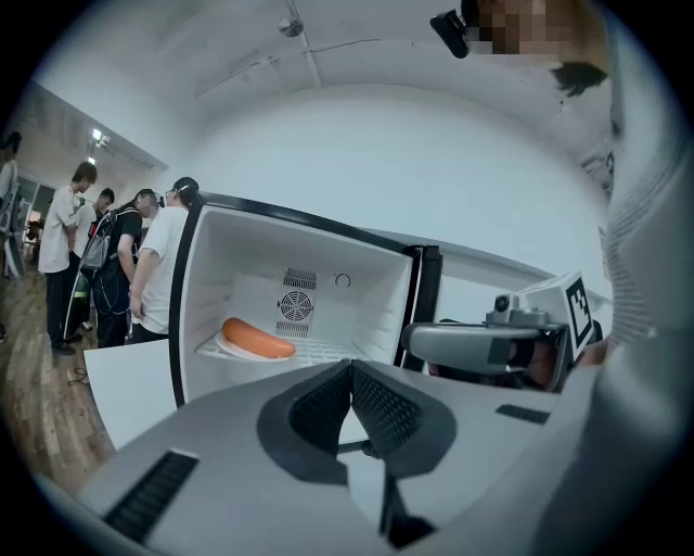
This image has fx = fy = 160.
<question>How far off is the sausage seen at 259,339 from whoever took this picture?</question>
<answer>27.1 centimetres or so.</answer>
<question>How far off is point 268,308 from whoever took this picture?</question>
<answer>41.4 centimetres or so.</answer>
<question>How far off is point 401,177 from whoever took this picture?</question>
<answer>89.8 centimetres or so.</answer>
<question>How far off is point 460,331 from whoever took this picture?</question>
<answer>10.5 centimetres or so.</answer>
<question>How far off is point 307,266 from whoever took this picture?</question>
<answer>45.1 centimetres or so.</answer>
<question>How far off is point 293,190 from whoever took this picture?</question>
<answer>108.0 centimetres or so.</answer>
